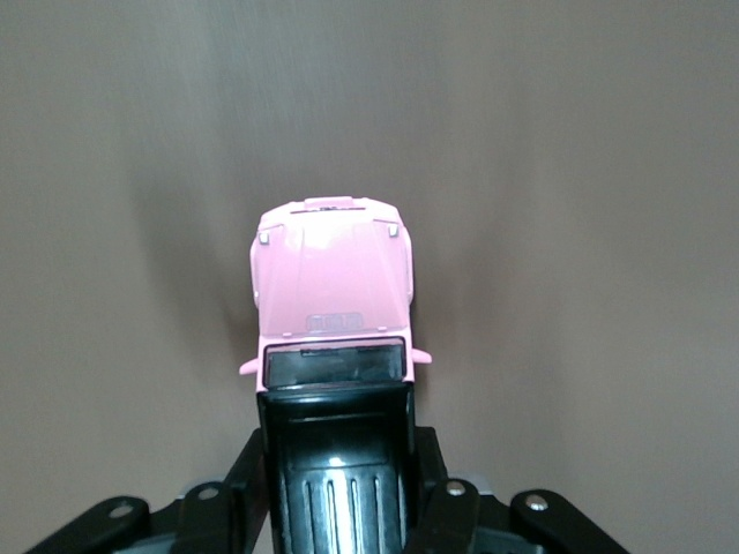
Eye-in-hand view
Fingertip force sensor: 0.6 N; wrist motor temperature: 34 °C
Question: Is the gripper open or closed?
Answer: It is closed around a toy vehicle.

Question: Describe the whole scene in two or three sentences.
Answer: A toy jeep with a pink hood and a black top is held between two black gripper fingers that come in from the bottom of the view. Behind it is a plain greyish surface with soft shadows and faint reflections. Nothing else is in view.

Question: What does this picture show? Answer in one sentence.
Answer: A pink and black toy jeep sits between the black fingers of a gripper, above a plain grey surface.

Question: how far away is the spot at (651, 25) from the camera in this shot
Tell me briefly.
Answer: Approximately 0.162 meters.

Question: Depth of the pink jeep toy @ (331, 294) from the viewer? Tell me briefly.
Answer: 0.130 meters from the camera.

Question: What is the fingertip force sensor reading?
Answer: 0.6 N

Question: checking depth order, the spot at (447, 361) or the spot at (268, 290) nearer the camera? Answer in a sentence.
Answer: That would be the spot at (268, 290).

